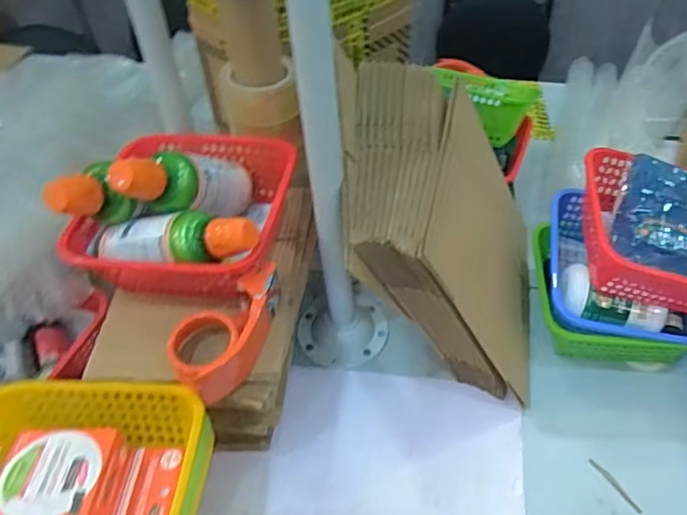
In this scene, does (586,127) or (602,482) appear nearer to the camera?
(602,482)

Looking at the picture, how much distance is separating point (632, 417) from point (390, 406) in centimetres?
31.6

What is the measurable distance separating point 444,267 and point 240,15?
371 mm

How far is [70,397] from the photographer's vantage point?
2.097 ft

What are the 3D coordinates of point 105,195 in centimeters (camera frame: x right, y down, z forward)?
(-24.7, -6.5, 65.1)

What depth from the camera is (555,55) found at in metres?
1.677

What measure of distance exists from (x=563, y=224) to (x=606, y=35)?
1.134m

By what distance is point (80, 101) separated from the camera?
103.8cm

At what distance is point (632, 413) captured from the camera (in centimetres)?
72.6

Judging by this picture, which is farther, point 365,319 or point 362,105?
point 365,319

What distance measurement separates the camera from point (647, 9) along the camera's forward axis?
5.324ft

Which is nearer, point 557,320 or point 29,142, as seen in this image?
point 557,320

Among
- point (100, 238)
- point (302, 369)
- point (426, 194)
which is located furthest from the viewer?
point (302, 369)

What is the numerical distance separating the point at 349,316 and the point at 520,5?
4.120 ft

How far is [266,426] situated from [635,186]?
545mm

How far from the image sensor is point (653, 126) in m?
1.117

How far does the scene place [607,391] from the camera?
75.4 cm

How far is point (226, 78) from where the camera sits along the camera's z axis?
2.609ft

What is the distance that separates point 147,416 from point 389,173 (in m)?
0.364

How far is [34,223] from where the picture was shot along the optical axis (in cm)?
72.3

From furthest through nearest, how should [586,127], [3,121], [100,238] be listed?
[586,127], [3,121], [100,238]

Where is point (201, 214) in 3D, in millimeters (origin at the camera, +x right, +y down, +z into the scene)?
(-152, -46, 659)

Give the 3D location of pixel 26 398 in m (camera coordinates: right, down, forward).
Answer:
(-0.318, 0.144, 0.636)
